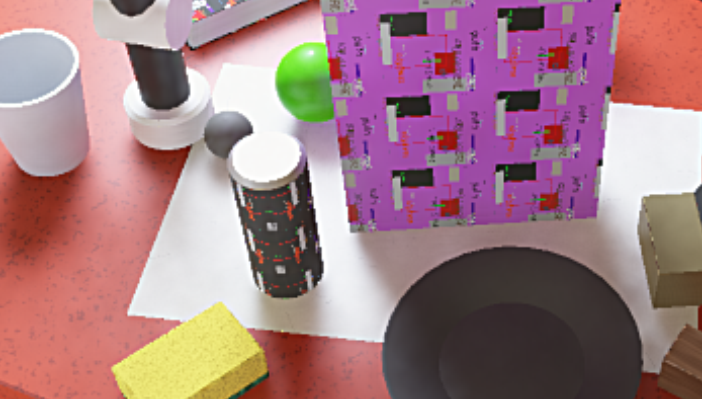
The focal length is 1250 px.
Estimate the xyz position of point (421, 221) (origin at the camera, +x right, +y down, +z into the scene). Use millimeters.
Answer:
(55, 17, 974)

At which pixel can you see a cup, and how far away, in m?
(29, 75), 1.045 m

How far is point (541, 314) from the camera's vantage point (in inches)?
36.04

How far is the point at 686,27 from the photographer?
1105 millimetres

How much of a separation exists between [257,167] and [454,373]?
201mm

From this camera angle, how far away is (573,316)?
0.908 metres

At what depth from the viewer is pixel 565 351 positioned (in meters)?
0.894

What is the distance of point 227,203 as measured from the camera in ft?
3.323

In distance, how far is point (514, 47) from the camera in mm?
831

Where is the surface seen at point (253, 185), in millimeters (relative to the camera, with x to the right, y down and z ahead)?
(-64, -10, 848)

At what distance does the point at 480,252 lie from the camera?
3.072 feet

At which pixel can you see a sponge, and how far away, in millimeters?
(191, 373), 875 millimeters

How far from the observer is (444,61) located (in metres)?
0.841
